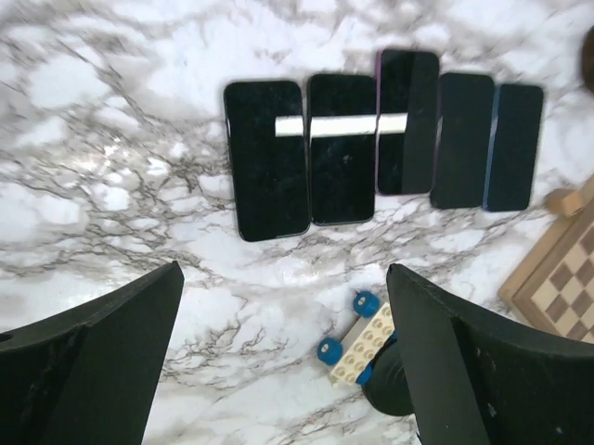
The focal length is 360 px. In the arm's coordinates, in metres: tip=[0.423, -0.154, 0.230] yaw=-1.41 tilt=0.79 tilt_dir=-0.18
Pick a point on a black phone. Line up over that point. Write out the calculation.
Black phone: pixel (406, 74)
Where the gripper would land: (225, 217)
Offset right in the picture ≈ 0.182 m
Offset up in the picture ≈ 0.139 m
Picture right, in the arm's axes = (cos(yaw), sin(yaw)) = (cos(-1.41), sin(-1.41)) = (0.160, -0.987)
Picture up, in the arm's axes = (-sin(yaw), cos(yaw)) = (0.987, 0.160)
Move = offset right · picture right + offset up · picture up = 0.182 · (0.160, -0.987) + 0.139 · (0.987, 0.160) = (0.166, -0.157) m
New position = tip + move = (0.423, -0.154) + (0.166, -0.157) = (0.589, -0.311) m
Distance to move = √(0.166² + (-0.157)²) = 0.228 m
Lined up before the move (within 0.02 m)? 0.228 ≥ 0.02, so no
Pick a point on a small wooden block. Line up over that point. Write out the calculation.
Small wooden block: pixel (563, 201)
Where the gripper would land: (225, 217)
Offset right in the picture ≈ 0.400 m
Offset up in the picture ≈ 0.006 m
Picture right, in the arm's axes = (cos(yaw), sin(yaw)) = (cos(-1.41), sin(-1.41)) = (0.160, -0.987)
Picture up, in the arm's axes = (-sin(yaw), cos(yaw)) = (0.987, 0.160)
Move = offset right · picture right + offset up · picture up = 0.400 · (0.160, -0.987) + 0.006 · (0.987, 0.160) = (0.070, -0.394) m
New position = tip + move = (0.423, -0.154) + (0.070, -0.394) = (0.493, -0.548) m
Distance to move = √(0.070² + (-0.394)²) = 0.400 m
Lined up before the move (within 0.02 m)? 0.400 ≥ 0.02, so no
